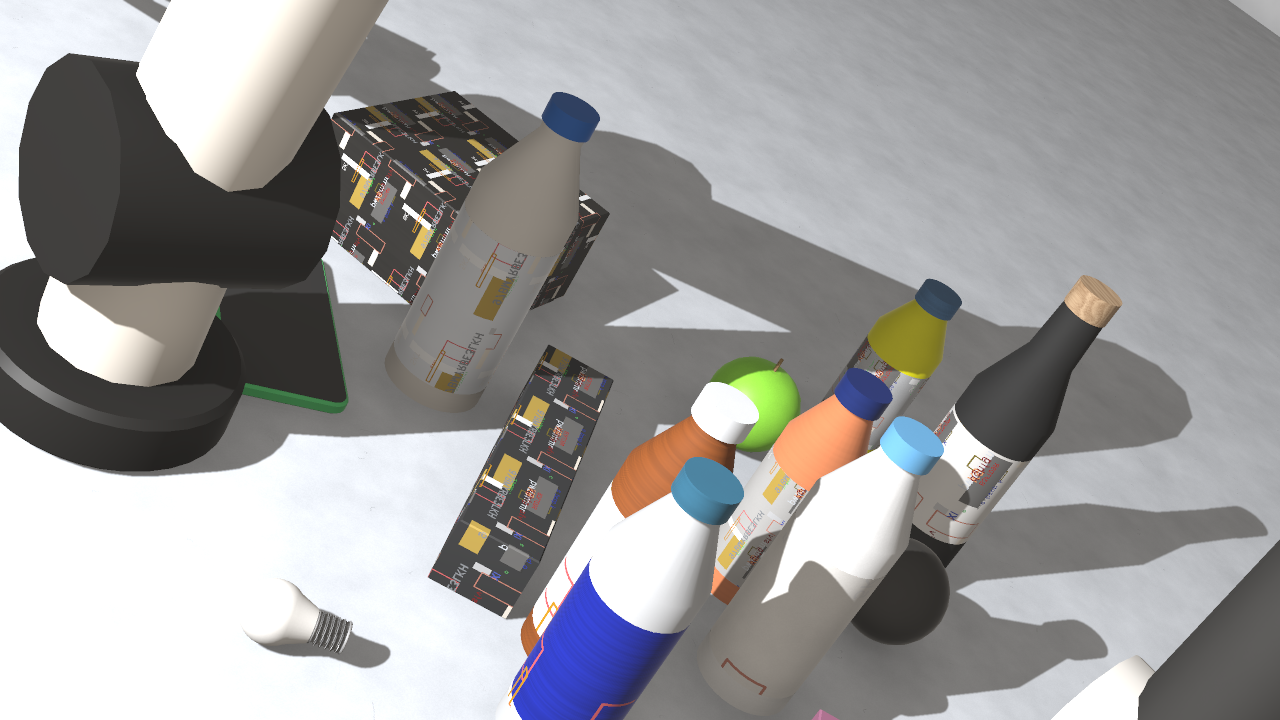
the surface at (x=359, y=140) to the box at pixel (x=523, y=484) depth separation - 158 millimeters
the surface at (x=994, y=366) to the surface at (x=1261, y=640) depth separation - 352 millimeters
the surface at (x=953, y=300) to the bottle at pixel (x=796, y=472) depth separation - 204 millimeters
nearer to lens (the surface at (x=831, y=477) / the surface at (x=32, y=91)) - the surface at (x=831, y=477)
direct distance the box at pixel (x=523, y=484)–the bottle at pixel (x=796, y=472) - 155 millimeters
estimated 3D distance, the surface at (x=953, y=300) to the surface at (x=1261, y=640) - 471 millimeters
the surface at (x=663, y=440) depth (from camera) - 778 millimeters
